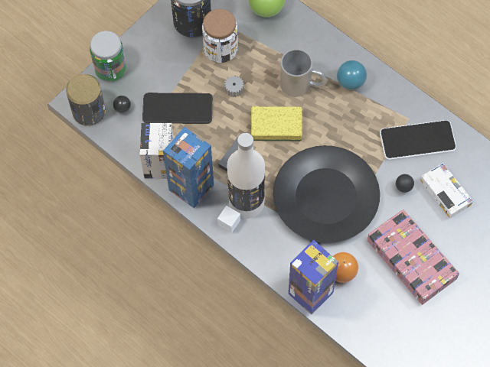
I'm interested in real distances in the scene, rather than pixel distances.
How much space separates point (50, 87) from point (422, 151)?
4.056ft

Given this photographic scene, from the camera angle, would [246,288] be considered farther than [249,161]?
Yes

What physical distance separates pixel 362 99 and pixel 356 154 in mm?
146

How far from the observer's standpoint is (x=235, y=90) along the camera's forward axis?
280.4 cm

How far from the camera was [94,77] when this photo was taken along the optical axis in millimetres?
2725

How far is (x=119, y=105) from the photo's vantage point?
2.777 metres

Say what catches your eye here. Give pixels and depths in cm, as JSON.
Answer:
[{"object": "phone", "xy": [178, 108], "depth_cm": 280.4}]

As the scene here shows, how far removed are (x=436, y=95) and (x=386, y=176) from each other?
849mm

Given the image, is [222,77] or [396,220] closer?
[396,220]

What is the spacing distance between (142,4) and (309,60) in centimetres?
102.2

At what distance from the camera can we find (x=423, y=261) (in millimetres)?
2618

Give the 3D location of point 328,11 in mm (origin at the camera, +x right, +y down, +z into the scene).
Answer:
(239, -496, 3644)

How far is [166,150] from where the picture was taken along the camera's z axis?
255.2cm

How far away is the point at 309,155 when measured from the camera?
2.747 m

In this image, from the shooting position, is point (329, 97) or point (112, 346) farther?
point (112, 346)

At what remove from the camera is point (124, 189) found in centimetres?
341.5

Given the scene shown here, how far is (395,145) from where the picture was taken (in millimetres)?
2761

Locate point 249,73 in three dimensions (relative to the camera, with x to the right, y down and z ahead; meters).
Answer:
(0.011, -0.249, 2.849)
